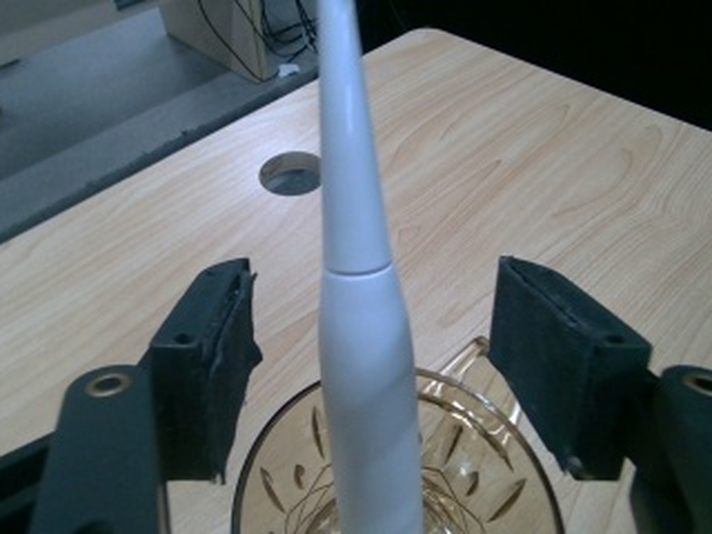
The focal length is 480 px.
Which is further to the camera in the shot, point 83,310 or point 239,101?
point 239,101

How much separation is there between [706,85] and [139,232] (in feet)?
3.300

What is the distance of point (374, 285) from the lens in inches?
4.02

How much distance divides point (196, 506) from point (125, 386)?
16.8 centimetres

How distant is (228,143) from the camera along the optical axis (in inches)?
14.44

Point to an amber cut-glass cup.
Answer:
[472, 443]

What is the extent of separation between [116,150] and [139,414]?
1.449 m

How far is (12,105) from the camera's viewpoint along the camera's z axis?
145.8cm

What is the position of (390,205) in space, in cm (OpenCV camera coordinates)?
(2.2, -4.1, 32.4)

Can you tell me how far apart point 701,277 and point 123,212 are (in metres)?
0.358

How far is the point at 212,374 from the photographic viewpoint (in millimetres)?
72

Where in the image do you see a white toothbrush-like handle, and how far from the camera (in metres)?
(352, 223), 0.098 metres

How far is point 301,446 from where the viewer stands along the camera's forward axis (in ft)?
0.460

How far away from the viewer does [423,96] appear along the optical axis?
0.408 meters

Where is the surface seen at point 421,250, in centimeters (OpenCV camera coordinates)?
(3.9, -1.0, 29.8)

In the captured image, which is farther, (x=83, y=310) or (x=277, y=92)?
(x=277, y=92)

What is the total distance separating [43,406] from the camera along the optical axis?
23.1cm

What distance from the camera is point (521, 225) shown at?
31.0 cm

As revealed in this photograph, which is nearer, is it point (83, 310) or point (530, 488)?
point (530, 488)
